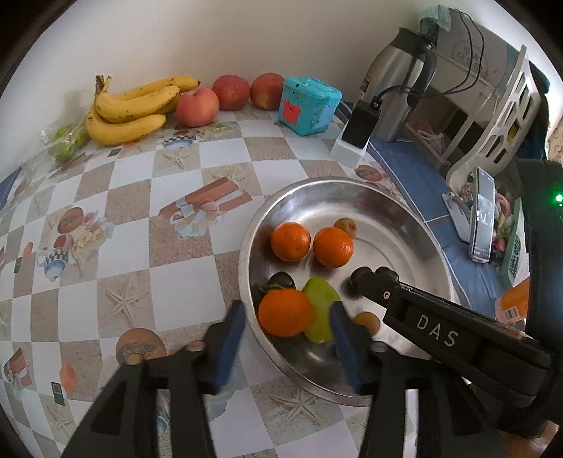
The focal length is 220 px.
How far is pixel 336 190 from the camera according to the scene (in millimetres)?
240

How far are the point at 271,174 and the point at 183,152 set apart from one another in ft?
0.43

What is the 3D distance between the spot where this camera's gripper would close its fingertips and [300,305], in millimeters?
15

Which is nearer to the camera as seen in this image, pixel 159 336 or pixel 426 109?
pixel 159 336

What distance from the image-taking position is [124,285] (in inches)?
6.49

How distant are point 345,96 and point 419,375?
2.010 ft

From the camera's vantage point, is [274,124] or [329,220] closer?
[329,220]

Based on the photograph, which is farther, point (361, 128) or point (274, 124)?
point (274, 124)

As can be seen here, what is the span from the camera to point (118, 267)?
0.17 meters

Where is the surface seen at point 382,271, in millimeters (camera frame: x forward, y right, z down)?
(202, 98, 24)

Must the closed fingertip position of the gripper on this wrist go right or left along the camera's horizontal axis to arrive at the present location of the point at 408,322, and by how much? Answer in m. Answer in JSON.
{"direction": "right", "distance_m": 0.053}

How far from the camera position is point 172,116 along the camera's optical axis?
30.7 centimetres

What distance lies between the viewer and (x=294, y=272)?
0.678 ft

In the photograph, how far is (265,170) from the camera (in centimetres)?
26.6

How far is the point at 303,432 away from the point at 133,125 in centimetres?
44.7

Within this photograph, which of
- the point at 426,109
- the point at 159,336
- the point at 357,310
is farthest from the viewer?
the point at 426,109

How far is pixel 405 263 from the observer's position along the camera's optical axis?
0.780 feet

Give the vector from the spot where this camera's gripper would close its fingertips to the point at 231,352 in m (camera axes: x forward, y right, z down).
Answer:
(-0.050, -0.022, 0.008)

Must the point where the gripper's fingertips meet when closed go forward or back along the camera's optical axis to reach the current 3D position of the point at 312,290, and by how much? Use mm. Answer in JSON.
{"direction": "forward", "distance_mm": 39}

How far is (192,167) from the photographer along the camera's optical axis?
0.814 feet

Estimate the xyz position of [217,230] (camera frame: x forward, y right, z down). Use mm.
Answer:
(214, -69, -18)

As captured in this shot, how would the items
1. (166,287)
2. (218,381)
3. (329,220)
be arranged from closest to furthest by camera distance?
(218,381) < (166,287) < (329,220)

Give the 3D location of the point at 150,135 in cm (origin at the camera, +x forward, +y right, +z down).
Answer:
(27.5, -22.6, -19.0)

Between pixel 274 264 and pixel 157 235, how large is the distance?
0.13 meters

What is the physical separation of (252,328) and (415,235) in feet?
0.73

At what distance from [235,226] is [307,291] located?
10.3cm

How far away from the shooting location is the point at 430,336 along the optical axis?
6.6cm
